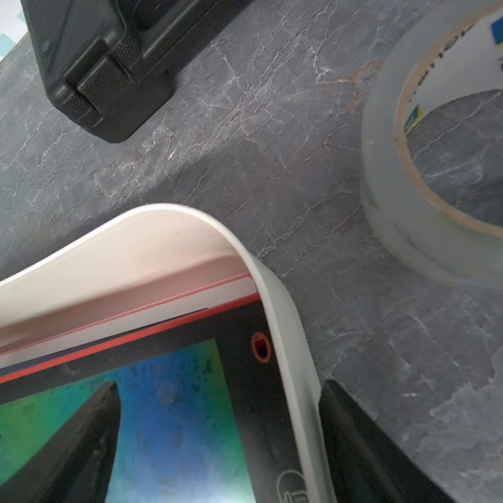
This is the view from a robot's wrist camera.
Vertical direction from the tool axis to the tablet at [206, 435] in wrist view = Down.
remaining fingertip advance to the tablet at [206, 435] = 0.4 inches.
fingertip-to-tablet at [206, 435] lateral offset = Left 0.3 inches.
